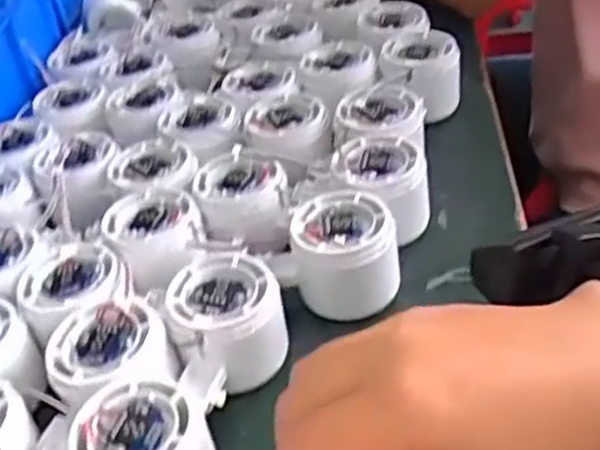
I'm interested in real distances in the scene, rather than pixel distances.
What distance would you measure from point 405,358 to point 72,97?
1.426 ft

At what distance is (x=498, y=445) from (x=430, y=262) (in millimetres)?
226

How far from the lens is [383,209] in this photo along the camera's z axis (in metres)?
0.433

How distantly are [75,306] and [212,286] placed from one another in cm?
7.0

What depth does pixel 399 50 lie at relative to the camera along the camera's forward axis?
0.589 meters

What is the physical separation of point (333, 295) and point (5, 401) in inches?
6.80

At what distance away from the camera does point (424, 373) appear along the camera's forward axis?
0.831 ft

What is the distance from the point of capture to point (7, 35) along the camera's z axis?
622 mm

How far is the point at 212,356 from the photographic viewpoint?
0.393m

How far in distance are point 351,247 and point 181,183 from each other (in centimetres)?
12.6

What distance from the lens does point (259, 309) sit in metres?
0.389

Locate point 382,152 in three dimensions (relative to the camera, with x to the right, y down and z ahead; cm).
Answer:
(5.1, -4.5, 48.0)

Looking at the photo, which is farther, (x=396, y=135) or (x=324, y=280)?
(x=396, y=135)

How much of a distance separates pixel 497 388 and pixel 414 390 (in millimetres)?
27

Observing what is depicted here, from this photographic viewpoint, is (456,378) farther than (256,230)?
No

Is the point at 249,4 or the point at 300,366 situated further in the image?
the point at 249,4

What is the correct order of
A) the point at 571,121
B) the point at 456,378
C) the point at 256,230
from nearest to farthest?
the point at 456,378, the point at 256,230, the point at 571,121

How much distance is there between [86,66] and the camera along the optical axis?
2.104 ft

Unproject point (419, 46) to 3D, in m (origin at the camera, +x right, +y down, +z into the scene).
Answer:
(0.089, -0.134, 0.583)

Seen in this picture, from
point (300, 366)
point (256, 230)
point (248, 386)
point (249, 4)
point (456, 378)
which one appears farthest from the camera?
point (249, 4)

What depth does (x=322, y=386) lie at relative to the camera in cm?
27.0

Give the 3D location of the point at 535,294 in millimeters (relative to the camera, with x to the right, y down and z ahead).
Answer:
(93, 28, 306)

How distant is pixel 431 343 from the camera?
263mm
